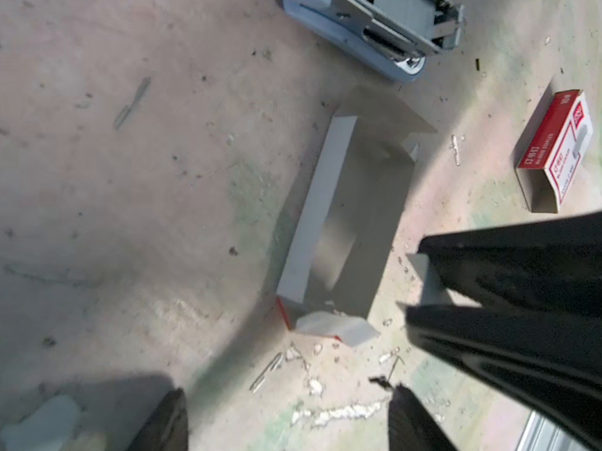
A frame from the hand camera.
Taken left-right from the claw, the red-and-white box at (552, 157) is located 12.4 centimeters right.
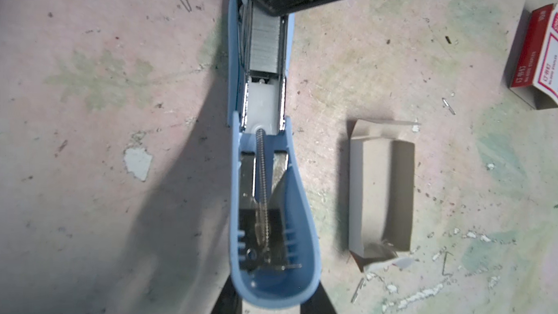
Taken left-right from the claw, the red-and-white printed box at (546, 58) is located 16.5 centimeters right.
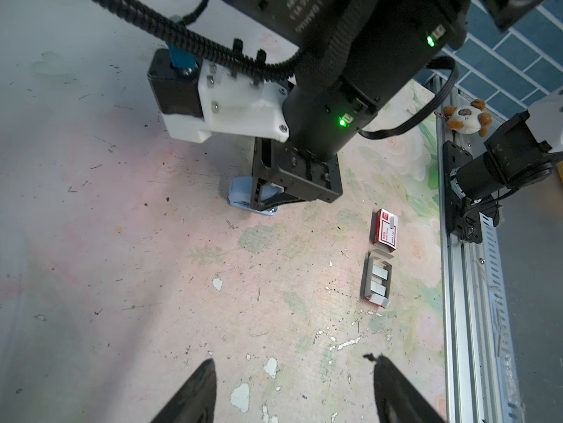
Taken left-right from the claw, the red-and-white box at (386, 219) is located 13.6 centimeters right.
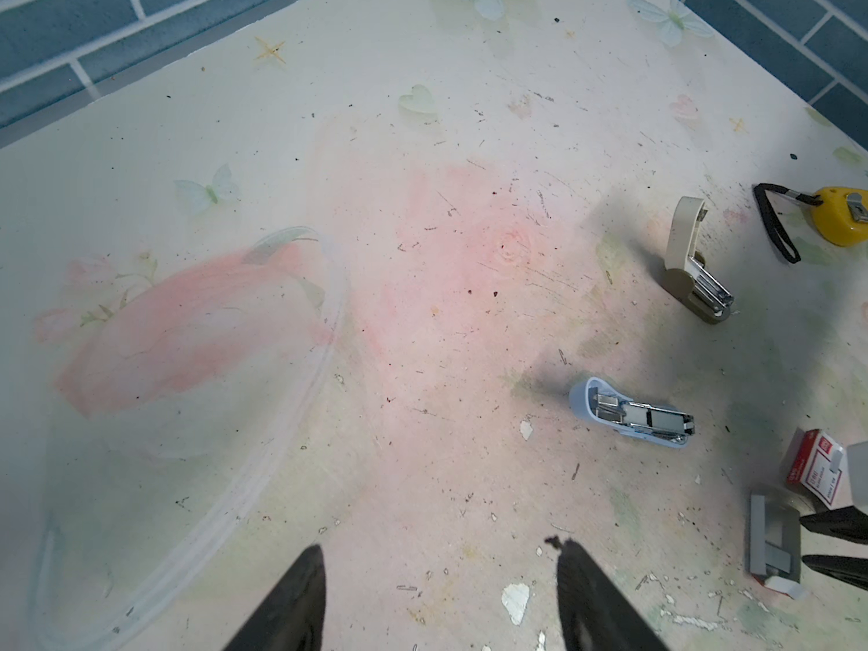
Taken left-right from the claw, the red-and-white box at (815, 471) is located 29.2 centimeters right.
